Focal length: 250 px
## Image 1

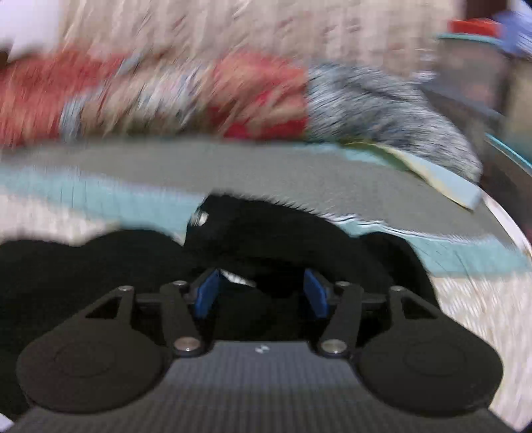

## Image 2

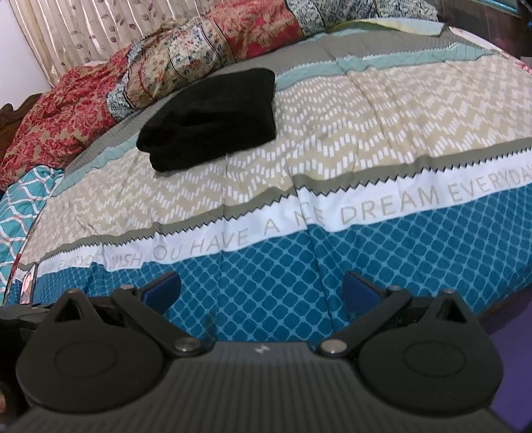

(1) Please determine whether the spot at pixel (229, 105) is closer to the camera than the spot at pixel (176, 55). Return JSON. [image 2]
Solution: {"result": true}
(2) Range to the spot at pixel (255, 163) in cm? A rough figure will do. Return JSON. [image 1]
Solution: {"result_cm": 46}
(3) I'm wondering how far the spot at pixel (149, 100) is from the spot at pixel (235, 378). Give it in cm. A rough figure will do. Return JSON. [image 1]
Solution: {"result_cm": 60}
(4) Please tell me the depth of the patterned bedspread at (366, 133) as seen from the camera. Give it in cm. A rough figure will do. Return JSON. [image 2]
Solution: {"result_cm": 25}
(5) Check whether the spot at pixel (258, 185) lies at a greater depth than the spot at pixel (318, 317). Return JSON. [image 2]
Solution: {"result": true}
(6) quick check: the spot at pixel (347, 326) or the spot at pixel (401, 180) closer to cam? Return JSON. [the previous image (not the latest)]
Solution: {"result": "spot at pixel (347, 326)"}
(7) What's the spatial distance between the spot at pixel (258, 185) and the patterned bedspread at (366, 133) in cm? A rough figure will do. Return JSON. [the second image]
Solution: {"result_cm": 14}
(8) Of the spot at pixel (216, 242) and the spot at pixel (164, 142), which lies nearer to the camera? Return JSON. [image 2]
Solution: {"result": "spot at pixel (216, 242)"}
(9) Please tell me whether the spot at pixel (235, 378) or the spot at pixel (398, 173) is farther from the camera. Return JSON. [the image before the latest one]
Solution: {"result": "spot at pixel (398, 173)"}
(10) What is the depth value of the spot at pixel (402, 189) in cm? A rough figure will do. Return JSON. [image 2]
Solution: {"result_cm": 19}
